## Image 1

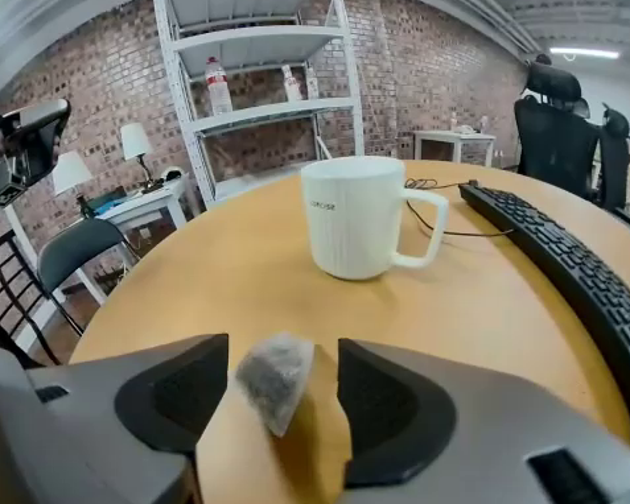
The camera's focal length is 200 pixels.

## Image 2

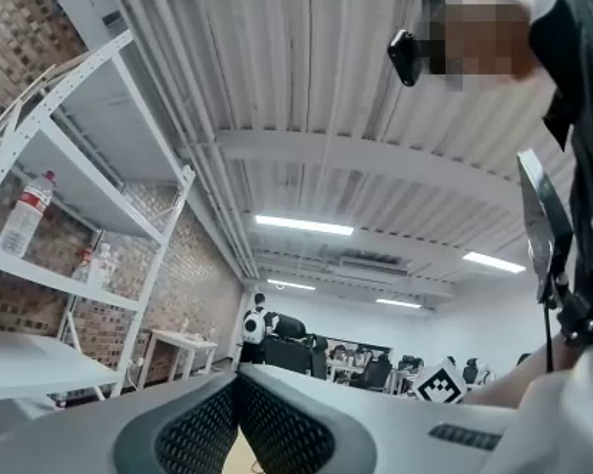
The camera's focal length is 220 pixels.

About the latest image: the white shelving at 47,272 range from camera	15 inches.
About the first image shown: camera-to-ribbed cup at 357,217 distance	6 inches.
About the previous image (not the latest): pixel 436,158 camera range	84 inches.
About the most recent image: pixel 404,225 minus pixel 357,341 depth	-54 inches.
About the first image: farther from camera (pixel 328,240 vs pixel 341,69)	Pixel 341,69.
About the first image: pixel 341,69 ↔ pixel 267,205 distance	69 inches.
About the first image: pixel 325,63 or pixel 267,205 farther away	Pixel 325,63.
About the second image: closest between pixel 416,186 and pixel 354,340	Pixel 416,186.
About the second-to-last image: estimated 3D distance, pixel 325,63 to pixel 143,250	90 inches.
